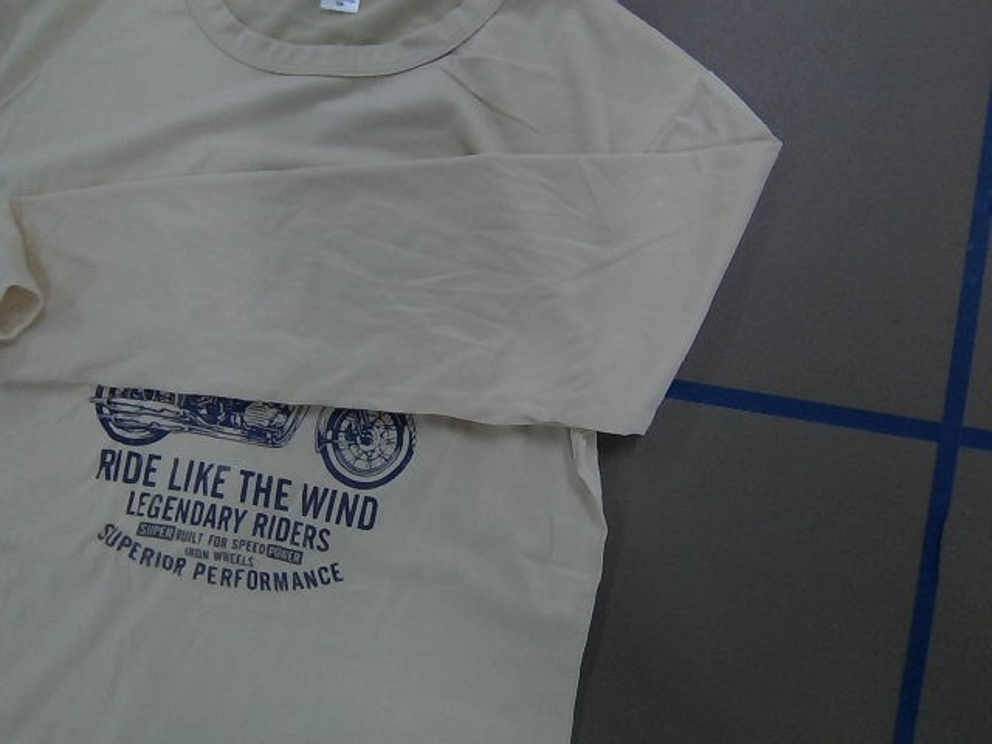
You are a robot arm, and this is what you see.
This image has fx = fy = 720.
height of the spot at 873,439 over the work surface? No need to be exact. It's 0 centimetres up.
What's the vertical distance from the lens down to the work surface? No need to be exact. It's 37 centimetres up.
